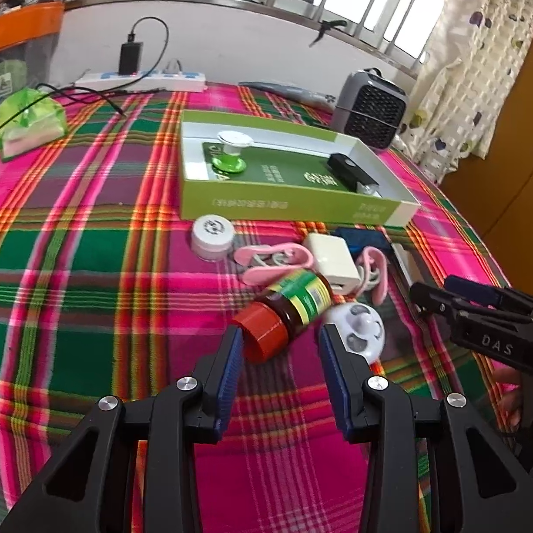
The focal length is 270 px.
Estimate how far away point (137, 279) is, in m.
0.144
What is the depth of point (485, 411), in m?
0.149
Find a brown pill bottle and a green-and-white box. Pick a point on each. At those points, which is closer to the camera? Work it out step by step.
Brown pill bottle: at (273, 320), depth ~ 12.3 cm
Green-and-white box: at (280, 155), depth ~ 29.5 cm
Compare the depths: 12.3 < 29.5
Answer: brown pill bottle
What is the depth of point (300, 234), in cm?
21.4
